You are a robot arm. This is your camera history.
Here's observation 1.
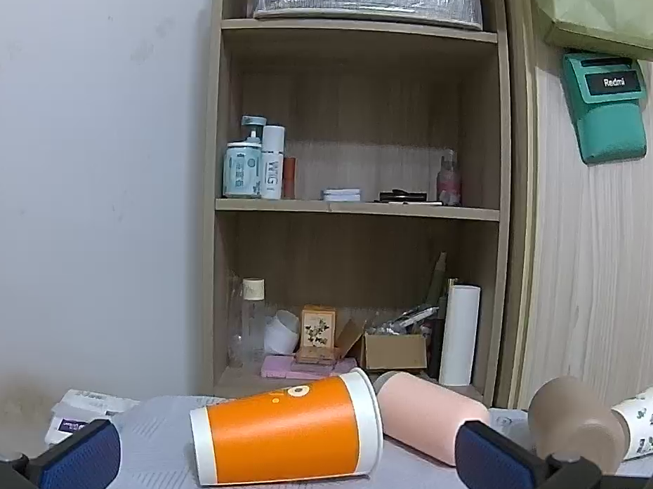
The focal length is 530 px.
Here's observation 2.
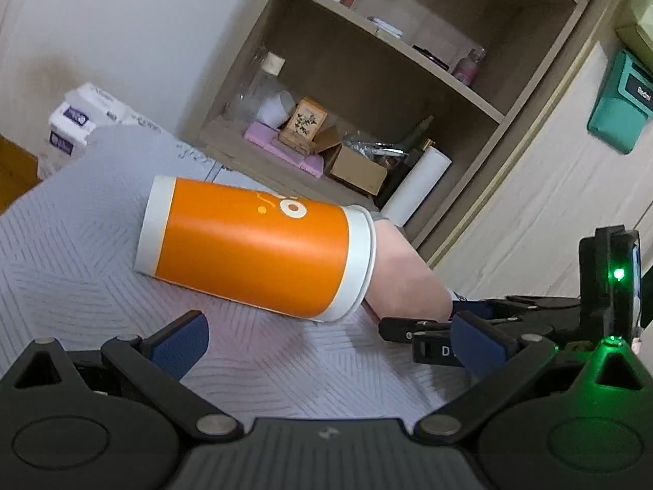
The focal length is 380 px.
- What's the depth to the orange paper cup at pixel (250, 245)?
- About 20cm.
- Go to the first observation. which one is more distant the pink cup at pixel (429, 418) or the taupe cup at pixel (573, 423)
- The pink cup.
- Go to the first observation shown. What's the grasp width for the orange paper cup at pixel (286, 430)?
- About 7cm.
